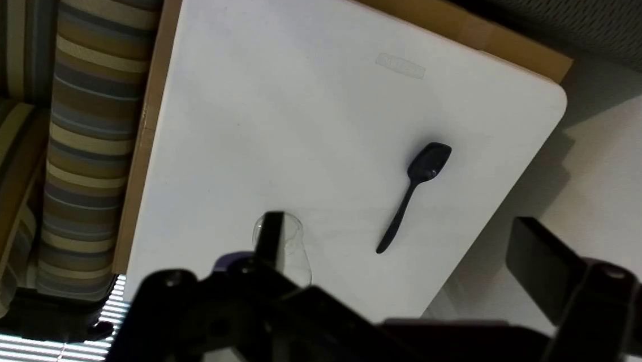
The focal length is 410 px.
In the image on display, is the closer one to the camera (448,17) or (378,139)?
(448,17)

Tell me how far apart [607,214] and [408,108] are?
47.2 cm

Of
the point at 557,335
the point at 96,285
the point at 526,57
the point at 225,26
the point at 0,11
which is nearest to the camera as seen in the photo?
the point at 557,335

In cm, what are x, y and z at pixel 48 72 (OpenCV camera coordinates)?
(-48.0, -19.2, 73.7)

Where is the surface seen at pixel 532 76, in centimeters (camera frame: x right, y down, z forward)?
(32.2, -16.0, 63.0)

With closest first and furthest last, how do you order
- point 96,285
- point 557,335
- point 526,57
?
point 557,335, point 526,57, point 96,285

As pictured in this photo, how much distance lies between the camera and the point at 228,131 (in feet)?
2.005

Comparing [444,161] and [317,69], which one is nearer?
[317,69]

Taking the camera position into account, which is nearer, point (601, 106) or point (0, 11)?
point (0, 11)

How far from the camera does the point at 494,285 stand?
1.022 meters

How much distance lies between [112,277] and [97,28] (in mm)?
471

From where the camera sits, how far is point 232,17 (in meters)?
0.528

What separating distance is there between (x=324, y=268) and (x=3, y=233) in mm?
523

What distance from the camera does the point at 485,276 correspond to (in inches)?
41.50

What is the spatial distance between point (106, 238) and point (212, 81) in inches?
14.64

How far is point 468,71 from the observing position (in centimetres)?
61.2

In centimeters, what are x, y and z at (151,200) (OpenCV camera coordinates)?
(-26.5, 3.1, 65.4)

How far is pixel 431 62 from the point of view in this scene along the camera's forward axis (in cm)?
59.6

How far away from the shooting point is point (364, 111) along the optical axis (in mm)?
623

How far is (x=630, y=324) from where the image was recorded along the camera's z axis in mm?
88

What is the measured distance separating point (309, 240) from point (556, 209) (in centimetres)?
55.0

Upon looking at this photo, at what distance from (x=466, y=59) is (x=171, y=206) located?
0.504 meters

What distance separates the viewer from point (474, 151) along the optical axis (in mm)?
690
